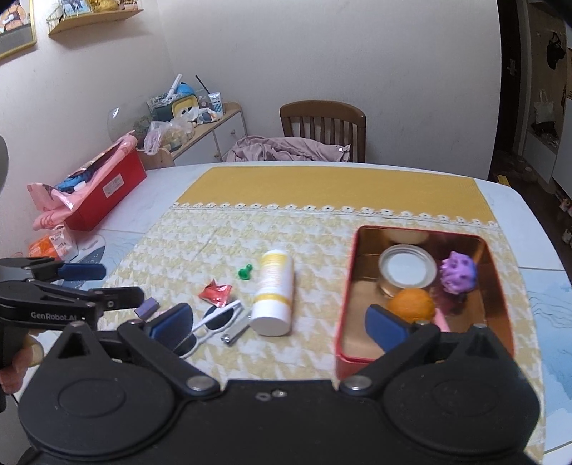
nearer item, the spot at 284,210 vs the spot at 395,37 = spot at 284,210
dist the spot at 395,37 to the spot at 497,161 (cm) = 194.4
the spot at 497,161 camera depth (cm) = 185.5
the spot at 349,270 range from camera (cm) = 28.2
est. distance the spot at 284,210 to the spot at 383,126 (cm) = 91.3
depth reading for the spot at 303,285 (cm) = 35.8
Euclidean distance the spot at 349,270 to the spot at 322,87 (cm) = 108.6
